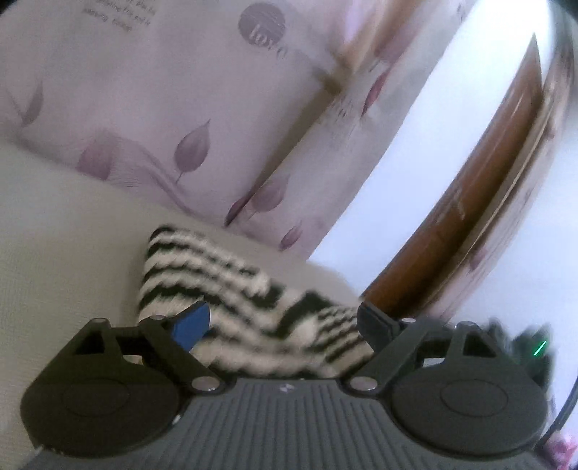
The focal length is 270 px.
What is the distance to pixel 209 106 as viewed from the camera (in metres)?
0.373

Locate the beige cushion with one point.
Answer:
(54, 253)

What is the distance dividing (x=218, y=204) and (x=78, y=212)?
279 millimetres

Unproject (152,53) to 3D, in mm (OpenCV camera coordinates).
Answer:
(-195, -265, 273)

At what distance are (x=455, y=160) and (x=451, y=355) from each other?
0.865 metres

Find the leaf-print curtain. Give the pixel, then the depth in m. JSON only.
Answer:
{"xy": [181, 109], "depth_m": 0.352}

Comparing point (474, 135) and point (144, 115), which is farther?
point (474, 135)

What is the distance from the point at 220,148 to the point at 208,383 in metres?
0.428

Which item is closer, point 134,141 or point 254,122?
point 134,141

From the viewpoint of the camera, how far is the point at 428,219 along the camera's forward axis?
2.751 ft

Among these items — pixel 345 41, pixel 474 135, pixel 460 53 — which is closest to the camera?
pixel 345 41

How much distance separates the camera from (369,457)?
3.5 cm

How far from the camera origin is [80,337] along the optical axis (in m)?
0.067

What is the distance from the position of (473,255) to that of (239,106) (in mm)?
1139

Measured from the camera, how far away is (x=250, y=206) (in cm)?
50.3

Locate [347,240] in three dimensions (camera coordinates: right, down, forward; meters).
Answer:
(0.166, 0.004, 0.738)

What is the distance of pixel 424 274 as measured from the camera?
3.545 ft

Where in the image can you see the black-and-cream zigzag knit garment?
(224, 275)

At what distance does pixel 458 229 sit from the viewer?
983 mm

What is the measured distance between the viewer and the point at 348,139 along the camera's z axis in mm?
510
